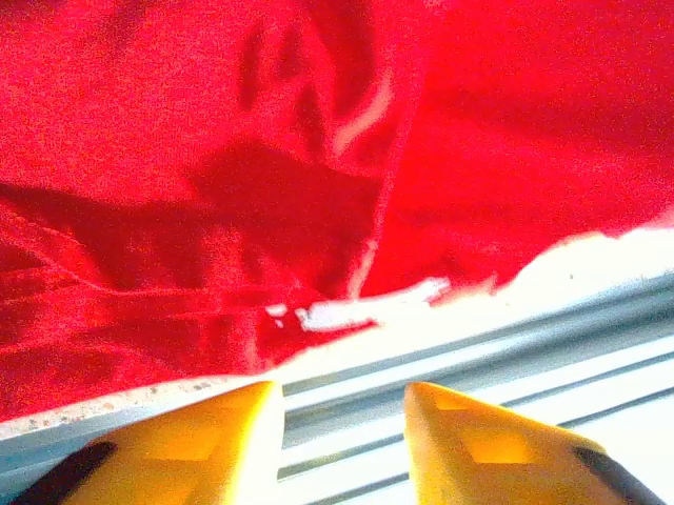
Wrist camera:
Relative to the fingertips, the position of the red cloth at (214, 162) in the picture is higher.
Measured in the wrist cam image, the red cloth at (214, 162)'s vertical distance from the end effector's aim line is 43 millimetres up.
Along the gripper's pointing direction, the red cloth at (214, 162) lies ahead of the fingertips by 47 millimetres.
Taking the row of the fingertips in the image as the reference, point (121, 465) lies below it.
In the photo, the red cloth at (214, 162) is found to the left of the gripper.
